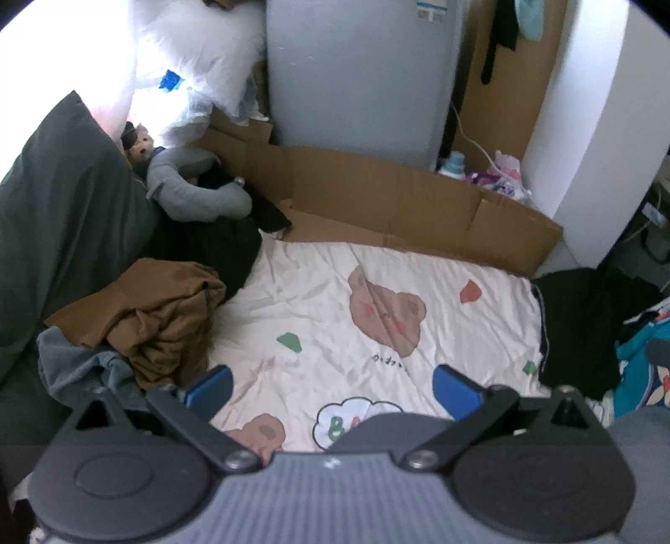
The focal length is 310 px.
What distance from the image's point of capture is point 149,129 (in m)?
0.659

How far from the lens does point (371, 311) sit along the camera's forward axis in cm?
67.4

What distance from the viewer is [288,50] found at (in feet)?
1.926

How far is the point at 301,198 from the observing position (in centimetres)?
90.2

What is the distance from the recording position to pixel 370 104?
2.145 ft

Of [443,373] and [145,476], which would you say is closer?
[145,476]

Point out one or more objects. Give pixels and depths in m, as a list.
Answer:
- grey neck pillow [197, 197]: 0.647 m
- crumpled brown garment [163, 310]: 0.470 m
- grey appliance [360, 71]: 0.594 m
- sheet [335, 310]: 0.672 m

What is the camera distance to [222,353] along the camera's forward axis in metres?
0.578

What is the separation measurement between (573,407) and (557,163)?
823 mm

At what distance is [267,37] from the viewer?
0.572 meters

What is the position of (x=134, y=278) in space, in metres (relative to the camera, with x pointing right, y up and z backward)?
(-0.388, 0.010, -0.508)

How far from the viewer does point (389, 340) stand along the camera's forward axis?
0.634m

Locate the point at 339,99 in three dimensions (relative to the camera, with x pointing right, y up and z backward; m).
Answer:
(0.015, 0.458, -0.662)

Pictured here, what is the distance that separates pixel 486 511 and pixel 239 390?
568mm

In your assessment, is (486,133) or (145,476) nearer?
(145,476)

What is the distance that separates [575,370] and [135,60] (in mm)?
1272

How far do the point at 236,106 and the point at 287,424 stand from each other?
0.733m

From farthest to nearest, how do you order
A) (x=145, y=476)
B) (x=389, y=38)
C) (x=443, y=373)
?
(x=389, y=38) → (x=443, y=373) → (x=145, y=476)
